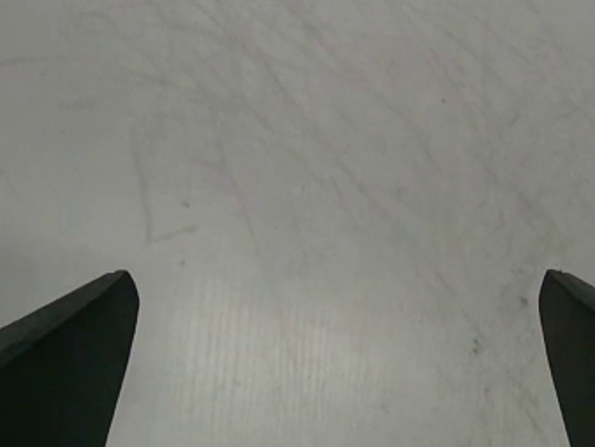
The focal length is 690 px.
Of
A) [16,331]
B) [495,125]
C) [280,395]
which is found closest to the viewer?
[16,331]

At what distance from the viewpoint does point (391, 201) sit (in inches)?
17.30

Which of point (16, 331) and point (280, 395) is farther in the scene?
point (280, 395)

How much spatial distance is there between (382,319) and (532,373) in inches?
4.68

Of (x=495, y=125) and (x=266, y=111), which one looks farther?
(x=495, y=125)

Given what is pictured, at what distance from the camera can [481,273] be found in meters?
0.456

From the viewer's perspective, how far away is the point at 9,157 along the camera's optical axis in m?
0.368

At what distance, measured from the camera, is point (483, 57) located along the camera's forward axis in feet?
1.562

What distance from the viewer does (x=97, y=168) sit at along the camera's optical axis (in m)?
0.382

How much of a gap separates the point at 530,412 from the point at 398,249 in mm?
146

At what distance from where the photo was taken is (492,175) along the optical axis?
0.468 metres

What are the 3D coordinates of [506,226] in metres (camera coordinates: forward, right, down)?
(0.467, 0.144, 0.002)

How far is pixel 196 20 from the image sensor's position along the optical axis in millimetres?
409

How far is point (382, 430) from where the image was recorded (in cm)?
42.2

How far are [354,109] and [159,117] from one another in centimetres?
12.2

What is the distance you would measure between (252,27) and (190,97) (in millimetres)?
60

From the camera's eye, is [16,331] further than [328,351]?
No

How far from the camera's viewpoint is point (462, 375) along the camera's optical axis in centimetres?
44.3

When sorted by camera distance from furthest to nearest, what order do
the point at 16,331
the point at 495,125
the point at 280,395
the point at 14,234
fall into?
the point at 495,125 > the point at 280,395 > the point at 14,234 > the point at 16,331

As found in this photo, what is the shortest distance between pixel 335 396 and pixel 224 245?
0.112m

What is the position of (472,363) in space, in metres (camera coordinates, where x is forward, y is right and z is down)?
(0.446, 0.115, 0.091)

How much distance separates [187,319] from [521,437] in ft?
0.778

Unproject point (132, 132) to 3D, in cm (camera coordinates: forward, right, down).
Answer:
(39.1, -9.1, -5.1)
